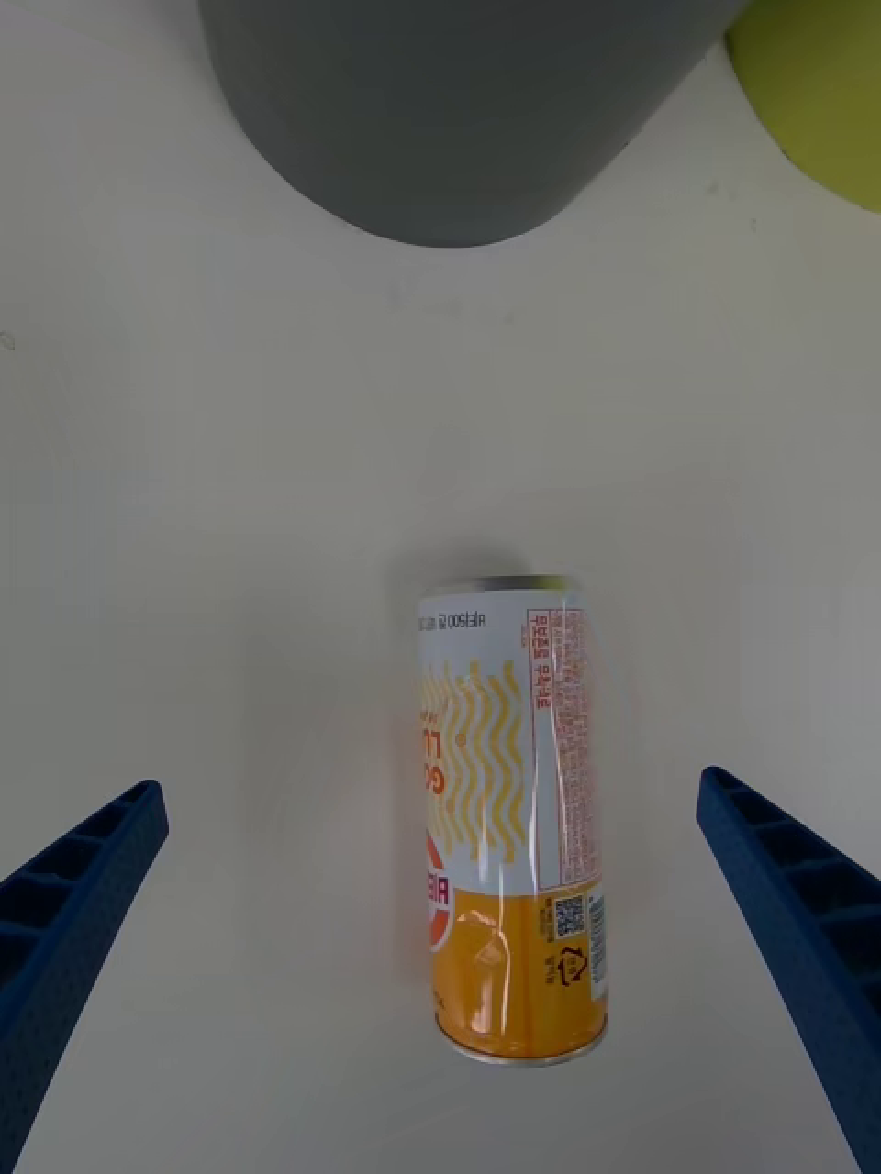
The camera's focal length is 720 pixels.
1. How long is the slim orange-and-pink metal can seen at (x=509, y=826) in reality? Answer in inches.
Around 5.2 inches
2. What's the slim orange-and-pink metal can seen at (x=509, y=826)'s width? Answer in inches.
Around 1.9 inches
3. What is the distance between the camera and the slim orange-and-pink metal can seen at (x=509, y=826)? Answer in inches.
Around 7.7 inches
